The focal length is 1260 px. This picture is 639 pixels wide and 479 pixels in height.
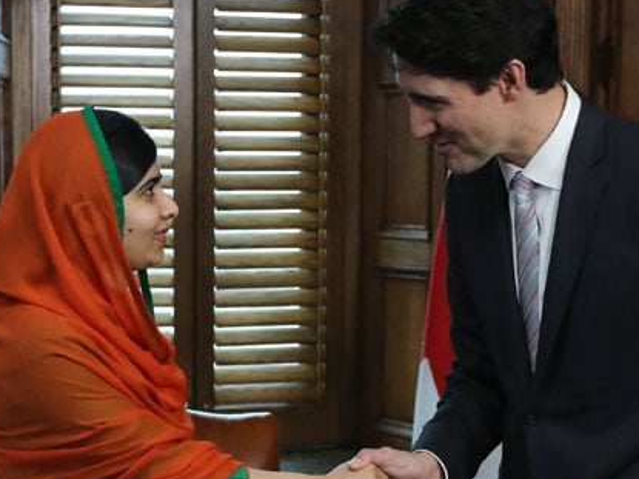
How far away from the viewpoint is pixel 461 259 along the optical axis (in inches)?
70.5

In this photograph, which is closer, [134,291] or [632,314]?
[632,314]

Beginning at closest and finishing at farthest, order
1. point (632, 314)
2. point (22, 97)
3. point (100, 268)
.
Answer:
1. point (632, 314)
2. point (100, 268)
3. point (22, 97)

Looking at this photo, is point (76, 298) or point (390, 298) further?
point (390, 298)

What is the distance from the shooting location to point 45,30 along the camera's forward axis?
3.28 m

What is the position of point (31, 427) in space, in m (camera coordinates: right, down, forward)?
(-0.41, 0.27, 1.83)

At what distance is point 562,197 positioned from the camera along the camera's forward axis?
160cm

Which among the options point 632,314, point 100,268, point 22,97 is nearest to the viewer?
point 632,314

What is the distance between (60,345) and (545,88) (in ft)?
2.50

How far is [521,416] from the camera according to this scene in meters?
1.65

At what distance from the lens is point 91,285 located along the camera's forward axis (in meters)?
1.87

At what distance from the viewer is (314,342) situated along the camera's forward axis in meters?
3.61

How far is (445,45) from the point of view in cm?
159

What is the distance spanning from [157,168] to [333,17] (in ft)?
5.36

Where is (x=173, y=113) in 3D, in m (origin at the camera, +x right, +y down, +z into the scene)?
(-0.40, -0.34, 3.46)

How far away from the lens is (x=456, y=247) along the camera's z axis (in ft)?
5.88

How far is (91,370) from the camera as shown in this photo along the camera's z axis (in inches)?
71.1

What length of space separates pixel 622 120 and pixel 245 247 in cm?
198

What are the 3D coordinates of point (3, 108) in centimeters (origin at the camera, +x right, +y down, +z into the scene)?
(-78, -32, 314)

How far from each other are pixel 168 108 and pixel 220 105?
0.47ft

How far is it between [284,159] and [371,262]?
0.38 meters

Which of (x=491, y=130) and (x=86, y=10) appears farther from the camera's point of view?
(x=86, y=10)

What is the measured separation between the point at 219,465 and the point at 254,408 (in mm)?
1718
